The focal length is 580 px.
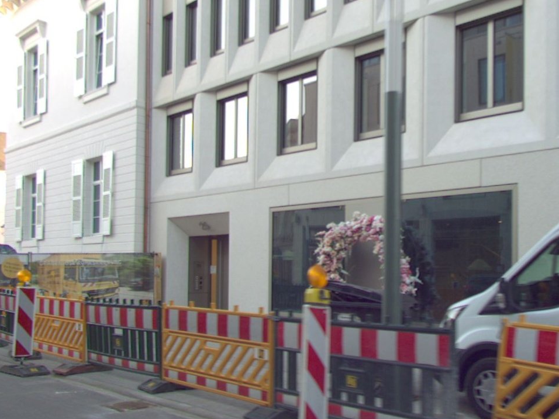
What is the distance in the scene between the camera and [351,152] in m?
13.2

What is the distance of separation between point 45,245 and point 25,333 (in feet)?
51.2

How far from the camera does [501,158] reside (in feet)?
34.1

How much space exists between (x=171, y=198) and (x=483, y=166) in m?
10.4

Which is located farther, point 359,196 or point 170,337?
point 359,196

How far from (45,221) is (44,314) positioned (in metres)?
15.3

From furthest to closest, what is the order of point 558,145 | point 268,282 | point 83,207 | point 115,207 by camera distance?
point 83,207
point 115,207
point 268,282
point 558,145

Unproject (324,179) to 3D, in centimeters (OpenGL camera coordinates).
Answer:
(107, 67, -1359)

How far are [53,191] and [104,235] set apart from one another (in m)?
4.81

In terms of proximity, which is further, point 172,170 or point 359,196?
point 172,170

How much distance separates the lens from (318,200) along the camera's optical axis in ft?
44.9

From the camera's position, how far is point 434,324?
453 centimetres

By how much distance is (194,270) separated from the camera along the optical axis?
732 inches

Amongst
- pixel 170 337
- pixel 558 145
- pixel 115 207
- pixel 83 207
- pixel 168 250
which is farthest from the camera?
pixel 83 207

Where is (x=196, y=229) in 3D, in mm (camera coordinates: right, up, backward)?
(-2484, -593, -17855)

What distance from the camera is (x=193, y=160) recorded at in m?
20.4

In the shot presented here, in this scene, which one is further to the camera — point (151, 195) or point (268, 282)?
point (151, 195)

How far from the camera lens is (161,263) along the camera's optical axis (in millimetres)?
18422

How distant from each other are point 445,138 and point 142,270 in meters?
10.6

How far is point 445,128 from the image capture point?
11.5 metres

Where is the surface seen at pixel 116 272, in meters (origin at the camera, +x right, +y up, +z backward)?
(-4.84, -1.85, -17.84)

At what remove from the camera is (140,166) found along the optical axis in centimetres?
1920

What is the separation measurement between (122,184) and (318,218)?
20.3 metres
